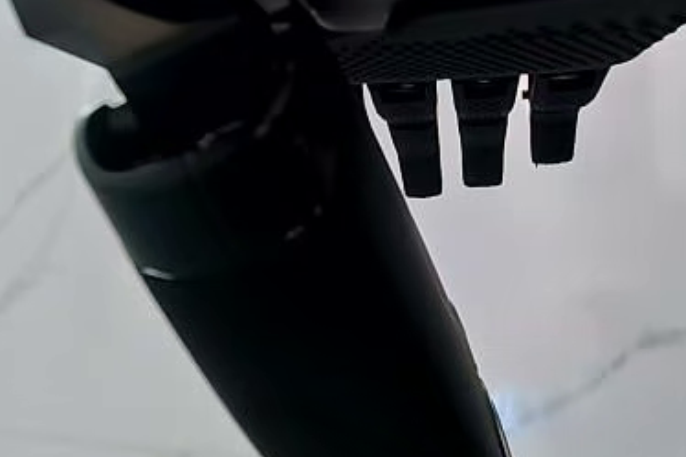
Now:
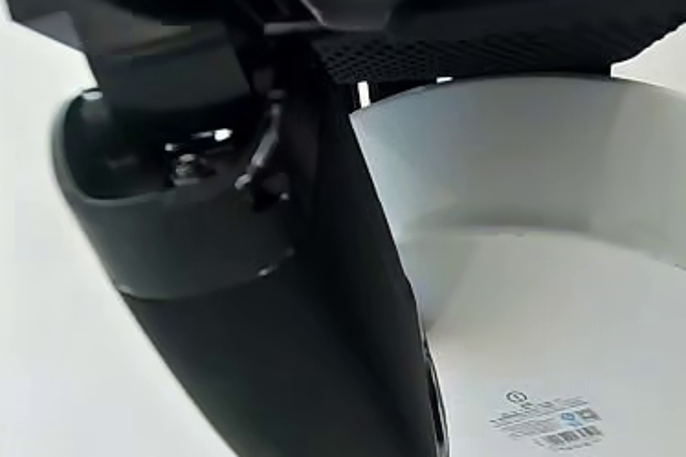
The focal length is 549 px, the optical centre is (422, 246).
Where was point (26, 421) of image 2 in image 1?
hidden
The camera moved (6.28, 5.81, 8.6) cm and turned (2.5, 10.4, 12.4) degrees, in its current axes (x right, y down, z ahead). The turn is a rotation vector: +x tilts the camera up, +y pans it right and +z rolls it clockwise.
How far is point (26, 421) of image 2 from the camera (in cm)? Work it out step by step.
In image 1: hidden, so can't triangulate
Depth by eye ≈ 56.3 cm
